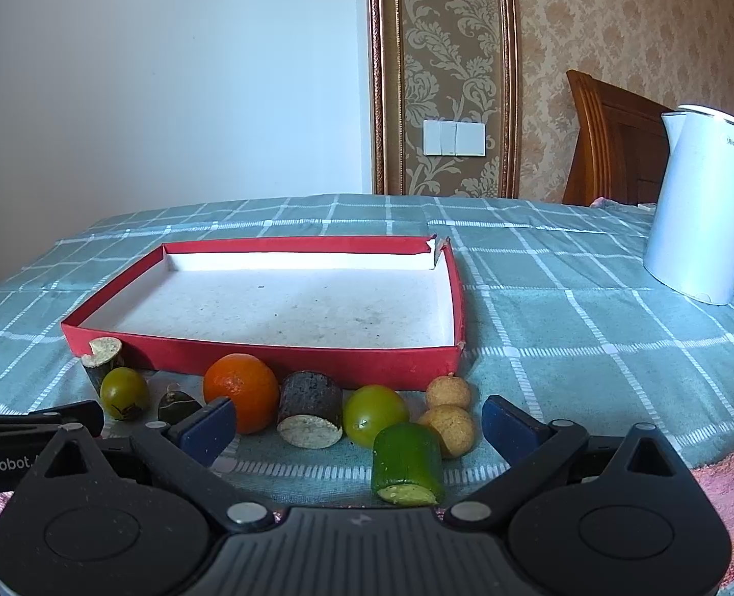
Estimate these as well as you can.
**Tell me which of the point at 674,410 and the point at 532,435 sits nearer to the lens. Tell me briefly.**
The point at 532,435, I think.

**Checking: how far is the yellow-green tomato at 375,413 from my camera right now? Tell me briefly.**
Looks like 17.8 centimetres.

**Find the distance between the point at 141,261 and the camera. Tell me briefly.**
35.5 centimetres.

**What's the depth of the point at 574,391 in this frame? Tell me briefly.**
Somewhere near 21.9 centimetres.

**Please give distance of the yellow-green tomato at 375,413 from the point at 615,142. Answer in a sentence.**
The distance is about 117.6 centimetres.

**How far is the point at 615,142 from me, looking through this camera? Answer in a sentence.**
It's about 90.7 centimetres away.

**distance from the point at 674,410 to the point at 532,435? Answer in a sentence.**
It comes to 19.5 centimetres.

